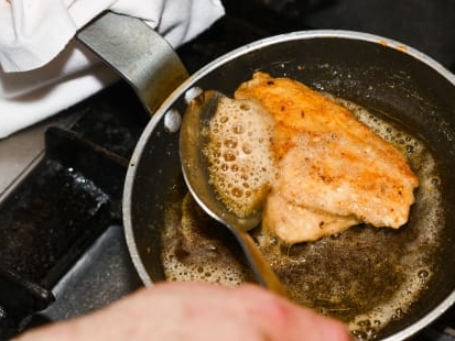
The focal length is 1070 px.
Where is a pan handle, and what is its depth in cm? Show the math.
Position in the image: (136, 56)
Opposite edges: (94, 20), (173, 89)
Span in the image = √((173 - 94)² + (89 - 20)²) = 105 px
True span ≈ 5.4 cm
Depth = focal length · true span / span in the image = 1070 · 5.4 / 105 = 55.0 cm
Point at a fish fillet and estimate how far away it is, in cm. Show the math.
Position in the image: (327, 165)
Opposite edges: (248, 81), (389, 227)
Span in the image = √((389 - 248)² + (227 - 81)²) = 203 px
True span ≈ 10.6 cm
Depth = focal length · true span / span in the image = 1070 · 10.6 / 203 = 55.9 cm
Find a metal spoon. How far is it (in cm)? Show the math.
Position in the image: (206, 189)
Opposite edges: (188, 99), (283, 295)
Span in the image = √((283 - 188)² + (295 - 99)²) = 218 px
True span ≈ 11.3 cm
Depth = focal length · true span / span in the image = 1070 · 11.3 / 218 = 55.5 cm
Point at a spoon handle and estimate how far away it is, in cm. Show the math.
Position in the image: (259, 264)
Opposite edges: (236, 229), (283, 296)
Span in the image = √((283 - 236)² + (296 - 229)²) = 82 px
True span ≈ 3.8 cm
Depth = focal length · true span / span in the image = 1070 · 3.8 / 82 = 49.6 cm
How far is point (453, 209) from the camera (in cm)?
56.5
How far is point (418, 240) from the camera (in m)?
0.56
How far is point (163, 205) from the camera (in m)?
0.58
